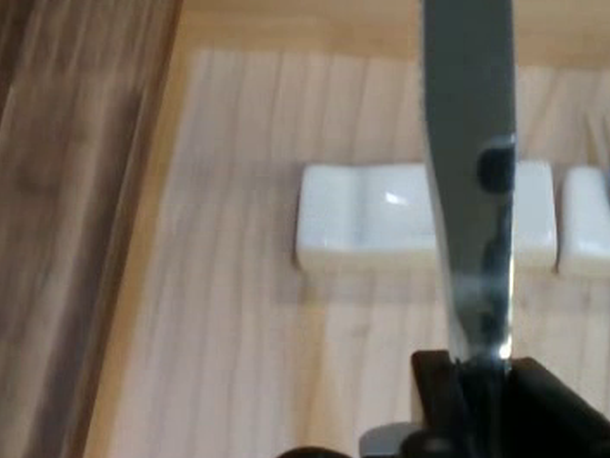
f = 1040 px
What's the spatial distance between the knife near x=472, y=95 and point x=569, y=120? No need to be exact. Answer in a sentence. I get 12 in.
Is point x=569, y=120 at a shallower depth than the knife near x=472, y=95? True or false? false
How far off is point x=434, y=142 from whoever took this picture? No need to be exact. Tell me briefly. Close to 6 in.
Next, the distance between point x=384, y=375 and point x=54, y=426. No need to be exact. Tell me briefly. approx 6 in
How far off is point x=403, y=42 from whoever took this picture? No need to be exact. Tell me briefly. Depth: 18 in.
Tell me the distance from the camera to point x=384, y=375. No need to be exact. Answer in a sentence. The depth is 16 in.
